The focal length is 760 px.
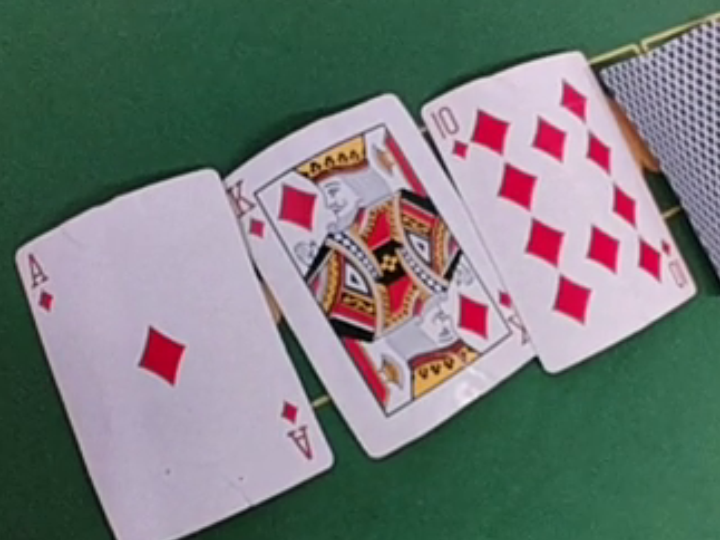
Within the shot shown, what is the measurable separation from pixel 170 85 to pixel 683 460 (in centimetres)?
18.5

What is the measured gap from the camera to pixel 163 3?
8.17 inches

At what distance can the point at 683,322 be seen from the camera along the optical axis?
21.7 cm

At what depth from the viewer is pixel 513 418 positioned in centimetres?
20.3

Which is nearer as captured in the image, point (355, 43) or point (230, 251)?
point (230, 251)

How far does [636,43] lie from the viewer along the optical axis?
0.232 m

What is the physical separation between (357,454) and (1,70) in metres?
0.146

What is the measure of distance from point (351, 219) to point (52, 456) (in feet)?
0.324

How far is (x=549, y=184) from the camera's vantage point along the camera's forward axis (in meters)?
0.208

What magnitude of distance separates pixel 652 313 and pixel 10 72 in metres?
0.197

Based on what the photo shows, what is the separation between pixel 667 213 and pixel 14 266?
0.191 m

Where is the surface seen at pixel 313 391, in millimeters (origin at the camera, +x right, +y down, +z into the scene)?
(-12, 31, 196)

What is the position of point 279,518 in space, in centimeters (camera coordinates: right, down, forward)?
(-2.1, 6.4, 18.8)

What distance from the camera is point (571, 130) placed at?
0.700 ft

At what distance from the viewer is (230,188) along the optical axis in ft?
0.652

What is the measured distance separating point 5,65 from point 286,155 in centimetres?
8.7

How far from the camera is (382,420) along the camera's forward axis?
19.4 cm

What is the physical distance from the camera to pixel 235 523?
18.6cm

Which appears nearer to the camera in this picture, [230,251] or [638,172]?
[230,251]

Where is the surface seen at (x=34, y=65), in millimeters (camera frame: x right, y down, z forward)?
(-93, -58, 198)
